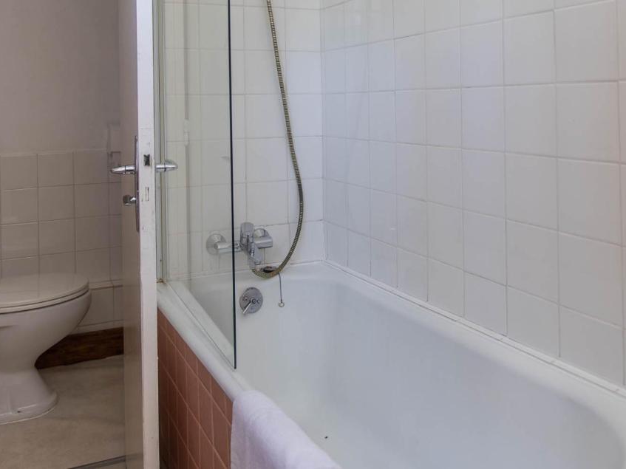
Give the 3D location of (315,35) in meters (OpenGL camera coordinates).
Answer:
(0.01, 0.72, -2.21)

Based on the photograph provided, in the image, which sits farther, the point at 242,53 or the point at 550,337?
the point at 242,53

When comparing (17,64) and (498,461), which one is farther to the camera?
(17,64)

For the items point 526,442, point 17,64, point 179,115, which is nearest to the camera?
point 526,442

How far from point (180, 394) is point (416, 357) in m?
0.65

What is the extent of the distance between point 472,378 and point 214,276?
26.3 inches

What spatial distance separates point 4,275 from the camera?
2.66 meters

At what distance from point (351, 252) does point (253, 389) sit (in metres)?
0.93

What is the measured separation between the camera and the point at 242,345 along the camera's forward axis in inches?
76.8

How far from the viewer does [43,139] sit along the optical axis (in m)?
2.71

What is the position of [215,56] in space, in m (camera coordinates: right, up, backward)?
(-0.22, 0.39, -1.35)

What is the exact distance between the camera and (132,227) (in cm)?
164

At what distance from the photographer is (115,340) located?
113 inches

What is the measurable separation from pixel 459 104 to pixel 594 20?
411 mm

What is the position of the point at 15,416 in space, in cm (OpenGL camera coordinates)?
(-111, -68, -227)

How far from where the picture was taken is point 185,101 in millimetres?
1590

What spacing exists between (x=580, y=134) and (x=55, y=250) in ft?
7.59

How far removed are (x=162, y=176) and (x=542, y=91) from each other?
102 centimetres

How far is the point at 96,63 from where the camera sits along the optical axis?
276 centimetres

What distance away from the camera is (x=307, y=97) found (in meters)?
2.22

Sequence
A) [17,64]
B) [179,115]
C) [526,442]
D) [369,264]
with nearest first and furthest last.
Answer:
[526,442] → [179,115] → [369,264] → [17,64]

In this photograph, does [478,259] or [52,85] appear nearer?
[478,259]

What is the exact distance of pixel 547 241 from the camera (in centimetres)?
132
